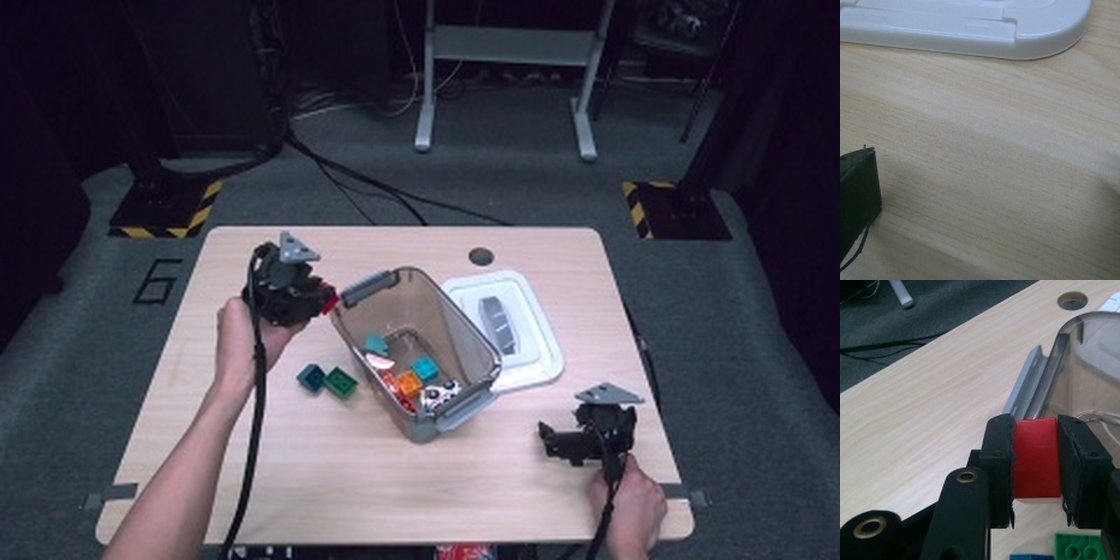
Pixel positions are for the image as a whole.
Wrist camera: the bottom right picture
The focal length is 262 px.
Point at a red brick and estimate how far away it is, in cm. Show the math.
Pixel: (1035, 457)
Edge pixels: (1034, 419), (1038, 497)
Size in pixels = √((1038 − 1034)² + (497 − 419)²) = 78 px
Physical size ≈ 3.2 cm
Depth = focal length × physical size / size in pixels = 262 × 3.2 / 78 = 10.7 cm
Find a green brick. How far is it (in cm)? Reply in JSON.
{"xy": [1079, 550], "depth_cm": 23.4}
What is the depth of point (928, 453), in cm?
32.9
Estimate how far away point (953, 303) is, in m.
1.514
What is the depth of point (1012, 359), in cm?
38.7
